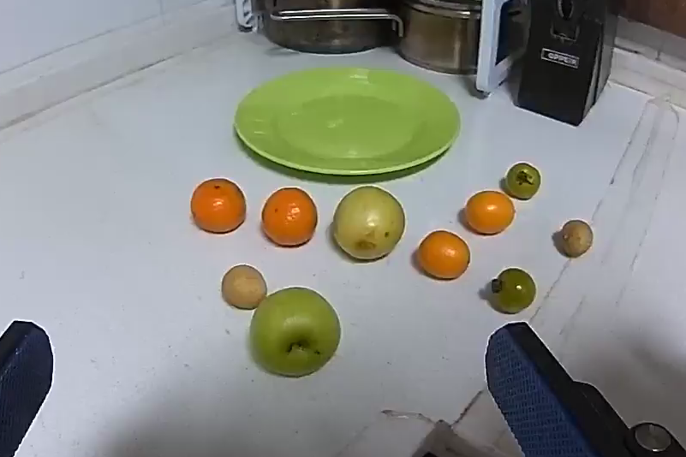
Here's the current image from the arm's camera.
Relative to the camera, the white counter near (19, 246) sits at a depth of 40 cm.
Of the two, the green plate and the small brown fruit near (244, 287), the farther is the green plate.
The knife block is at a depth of 48 cm.
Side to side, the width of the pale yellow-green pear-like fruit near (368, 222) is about 5 cm.
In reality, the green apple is 5 cm wide.
